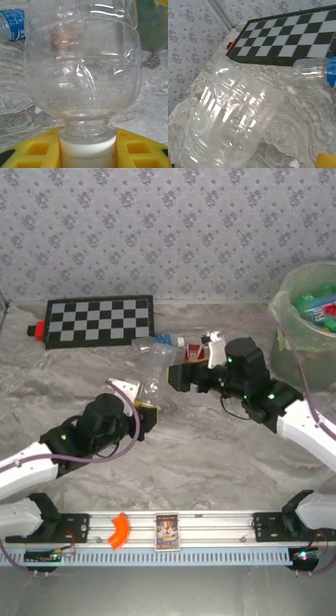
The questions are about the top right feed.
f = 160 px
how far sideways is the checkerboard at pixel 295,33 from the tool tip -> 15.0 centimetres right.
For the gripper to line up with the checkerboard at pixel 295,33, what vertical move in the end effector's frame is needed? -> 4.9 centimetres up.
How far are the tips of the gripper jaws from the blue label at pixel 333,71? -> 29.1 centimetres.
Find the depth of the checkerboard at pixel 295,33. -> 44.8 centimetres.
